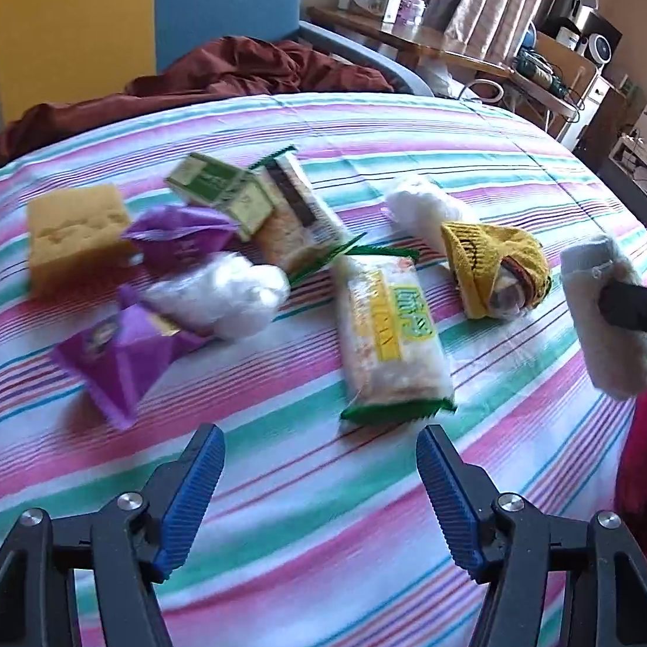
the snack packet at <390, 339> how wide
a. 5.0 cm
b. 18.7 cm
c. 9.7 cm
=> a
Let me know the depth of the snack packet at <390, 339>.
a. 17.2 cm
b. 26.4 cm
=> a
